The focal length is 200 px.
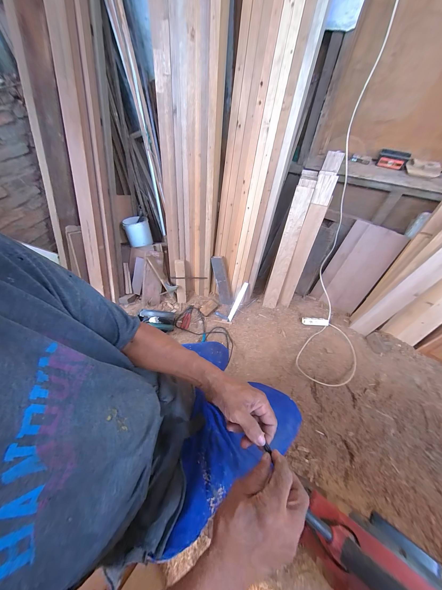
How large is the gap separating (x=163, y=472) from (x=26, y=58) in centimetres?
156.3

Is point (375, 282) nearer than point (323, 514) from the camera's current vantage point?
No

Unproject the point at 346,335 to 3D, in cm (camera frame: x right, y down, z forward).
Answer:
(80.4, 25.9, 125.8)

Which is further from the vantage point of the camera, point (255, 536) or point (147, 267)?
point (147, 267)

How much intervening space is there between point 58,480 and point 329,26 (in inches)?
61.58

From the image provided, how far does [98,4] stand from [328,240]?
151.9 centimetres

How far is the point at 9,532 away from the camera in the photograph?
15.4cm

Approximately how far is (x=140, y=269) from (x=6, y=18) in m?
1.109

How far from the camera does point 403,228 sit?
119.8cm

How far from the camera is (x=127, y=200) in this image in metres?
1.407

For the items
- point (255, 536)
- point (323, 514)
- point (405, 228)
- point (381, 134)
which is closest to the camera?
point (255, 536)

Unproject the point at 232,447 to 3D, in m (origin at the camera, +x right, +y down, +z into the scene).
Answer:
(0.023, 0.313, 0.400)

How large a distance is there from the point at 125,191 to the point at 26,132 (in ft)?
1.639

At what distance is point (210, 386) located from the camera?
34.2cm

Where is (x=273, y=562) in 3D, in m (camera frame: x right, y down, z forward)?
(0.058, 0.298, 0.218)

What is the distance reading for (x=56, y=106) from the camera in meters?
0.893

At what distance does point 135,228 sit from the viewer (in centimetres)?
132.3

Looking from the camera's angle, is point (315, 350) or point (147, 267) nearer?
point (315, 350)

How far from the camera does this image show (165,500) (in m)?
0.330

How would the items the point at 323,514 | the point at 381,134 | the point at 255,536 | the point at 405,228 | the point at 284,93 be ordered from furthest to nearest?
the point at 405,228, the point at 381,134, the point at 284,93, the point at 323,514, the point at 255,536

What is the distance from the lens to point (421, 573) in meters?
0.282

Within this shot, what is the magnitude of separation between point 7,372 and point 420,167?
1.627 meters

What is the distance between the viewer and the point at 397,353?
116.7 centimetres
